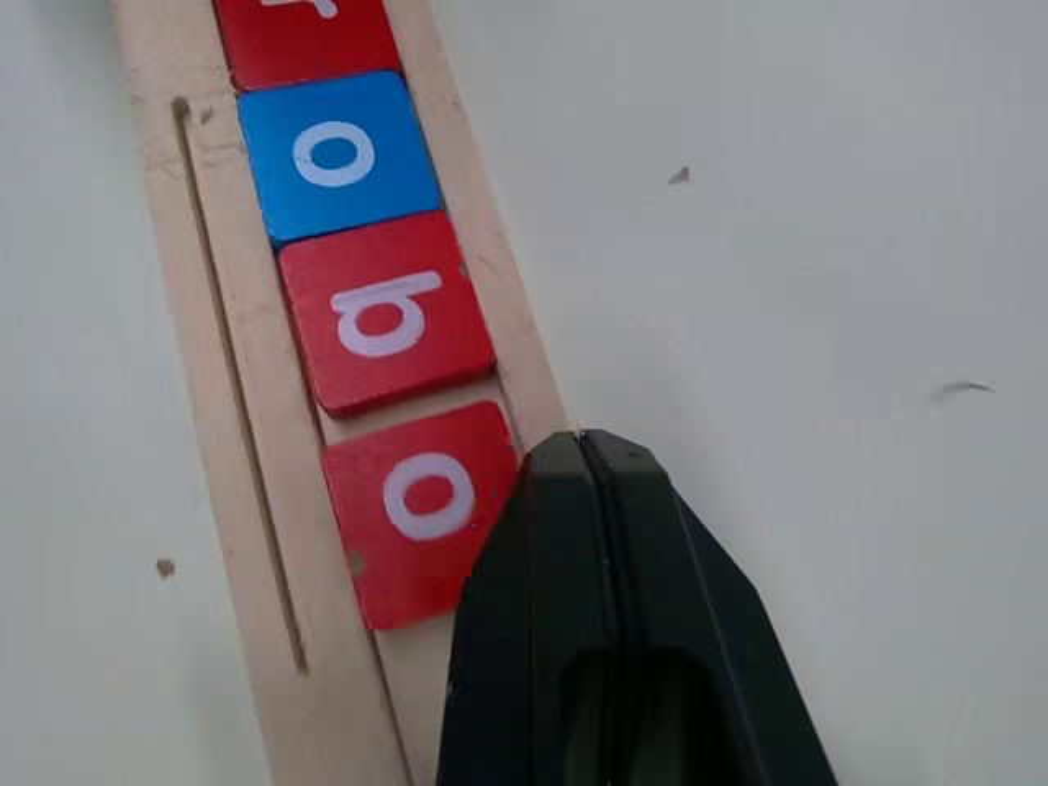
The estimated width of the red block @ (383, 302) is 30 millimeters.
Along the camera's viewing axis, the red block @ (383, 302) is 110 millimeters out.
